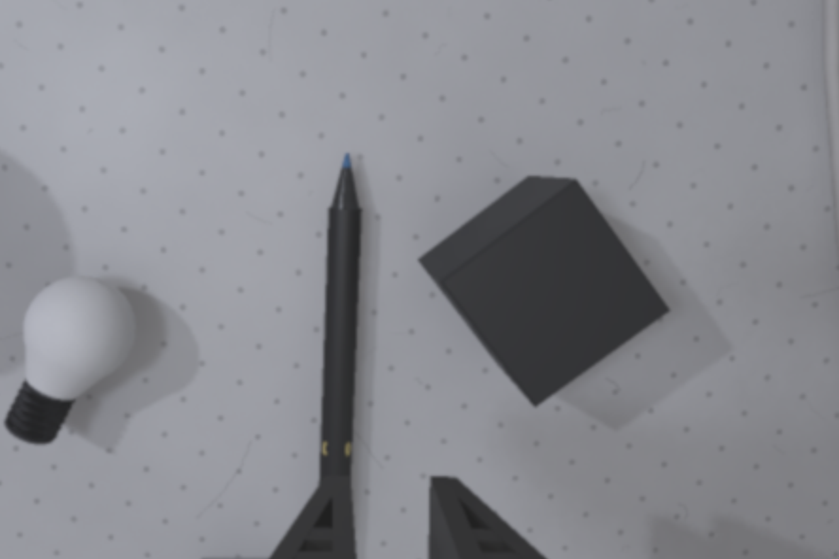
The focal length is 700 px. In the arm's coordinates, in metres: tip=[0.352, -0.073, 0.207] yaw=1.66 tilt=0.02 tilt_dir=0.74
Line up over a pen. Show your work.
Pen: at (341, 327)
Where the gripper would land: (356, 345)
Error right in the image ≈ -0.006 m
Error up in the image ≈ 0.009 m
Image right, in the arm's axes = (cos(yaw), sin(yaw)) = (cos(1.66), sin(1.66)) = (-0.089, 0.996)
Image up, in the arm's axes = (-sin(yaw), cos(yaw)) = (-0.996, -0.089)
Move = error right * image right + error up * image up = -0.006 * (-0.089, 0.996) + 0.009 * (-0.996, -0.089) = (-0.008, -0.007) m
Target = tip + move = (0.352, -0.073) + (-0.008, -0.007) = (0.344, -0.080) m
Length of the move = sqrt((-0.008)^2 + (-0.007)^2) = 0.011 m
Already lined up (within 0.02 m)? 0.011 < 0.02, so yes
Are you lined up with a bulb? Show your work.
Bulb: at (68, 352)
Where the gripper would land: (356, 345)
Error right in the image ≈ -0.084 m
Error up in the image ≈ 0.006 m
Image right, in the arm's axes = (cos(yaw), sin(yaw)) = (cos(1.66), sin(1.66)) = (-0.089, 0.996)
Image up, in the arm's axes = (-sin(yaw), cos(yaw)) = (-0.996, -0.089)
Move = error right * image right + error up * image up = -0.084 * (-0.089, 0.996) + 0.006 * (-0.996, -0.089) = (0.001, -0.084) m
Target = tip + move = (0.352, -0.073) + (0.001, -0.084) = (0.353, -0.157) m
Length of the move = sqrt(0.001^2 + (-0.084)^2) = 0.084 m
Lined up (within 0.02 m)? 0.084 >= 0.02, so no
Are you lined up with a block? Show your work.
Block: at (545, 284)
Where the gripper would land: (356, 345)
Error right in the image ≈ 0.047 m
Error up in the image ≈ 0.029 m
Image right, in the arm's axes = (cos(yaw), sin(yaw)) = (cos(1.66), sin(1.66)) = (-0.089, 0.996)
Image up, in the arm's axes = (-sin(yaw), cos(yaw)) = (-0.996, -0.089)
Move = error right * image right + error up * image up = 0.047 * (-0.089, 0.996) + 0.029 * (-0.996, -0.089) = (-0.033, 0.044) m
Target = tip + move = (0.352, -0.073) + (-0.033, 0.044) = (0.319, -0.029) m
Length of the move = sqrt((-0.033)^2 + 0.044^2) = 0.055 m
Lined up (within 0.02 m)? 0.055 >= 0.02, so no
